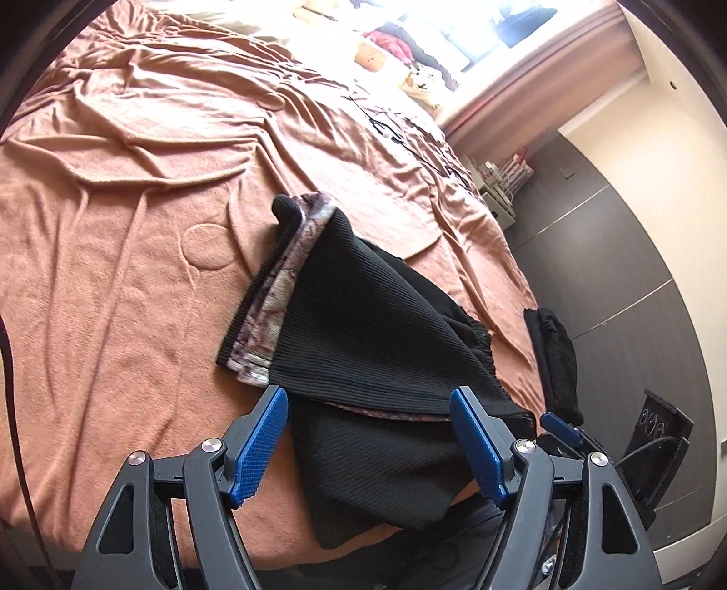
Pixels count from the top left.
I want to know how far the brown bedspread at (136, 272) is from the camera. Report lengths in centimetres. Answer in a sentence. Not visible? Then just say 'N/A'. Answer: The brown bedspread at (136, 272) has a depth from the camera of 15.6 cm.
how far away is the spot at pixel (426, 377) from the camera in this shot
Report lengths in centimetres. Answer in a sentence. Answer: In camera coordinates, the spot at pixel (426, 377) has a depth of 23.3 cm.
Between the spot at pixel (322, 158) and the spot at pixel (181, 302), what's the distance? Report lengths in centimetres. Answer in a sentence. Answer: As the crow flies, the spot at pixel (322, 158) to the spot at pixel (181, 302) is 34.0 cm.
